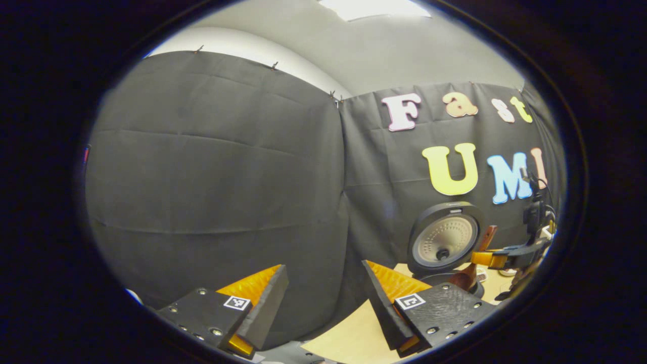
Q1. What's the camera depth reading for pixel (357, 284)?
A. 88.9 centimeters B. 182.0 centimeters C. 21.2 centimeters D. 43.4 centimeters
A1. A

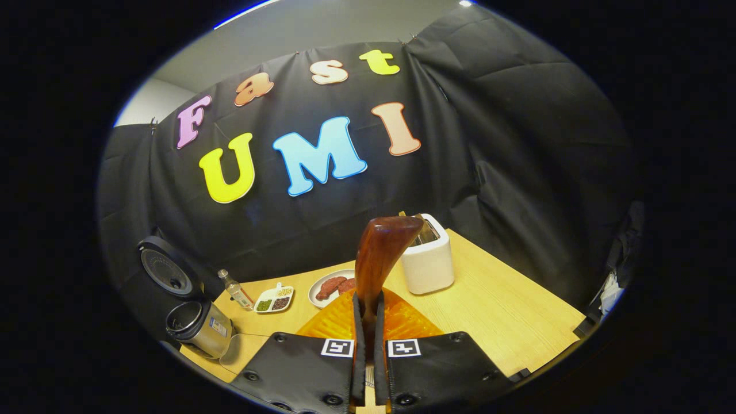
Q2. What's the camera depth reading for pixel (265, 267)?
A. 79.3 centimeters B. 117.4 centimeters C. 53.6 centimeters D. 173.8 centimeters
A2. A

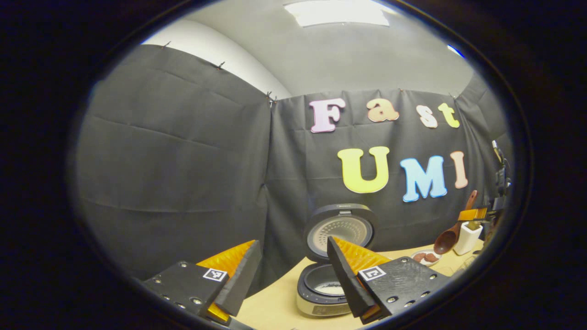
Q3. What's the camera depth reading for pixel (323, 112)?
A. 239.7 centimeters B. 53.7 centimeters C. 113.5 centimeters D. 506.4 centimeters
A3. C

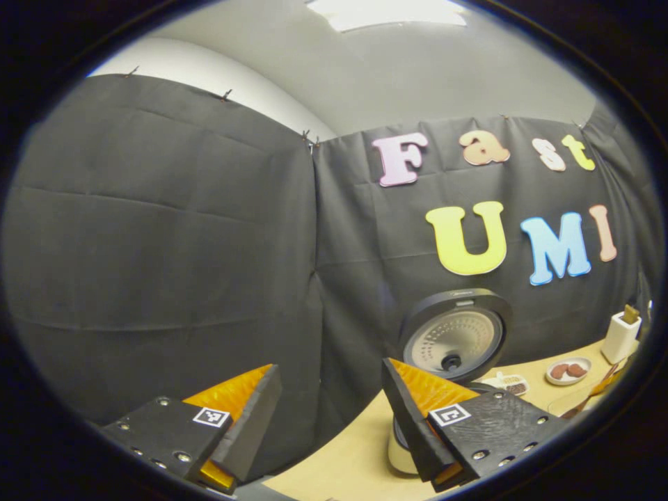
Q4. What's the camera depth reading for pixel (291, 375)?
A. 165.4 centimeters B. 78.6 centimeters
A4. B

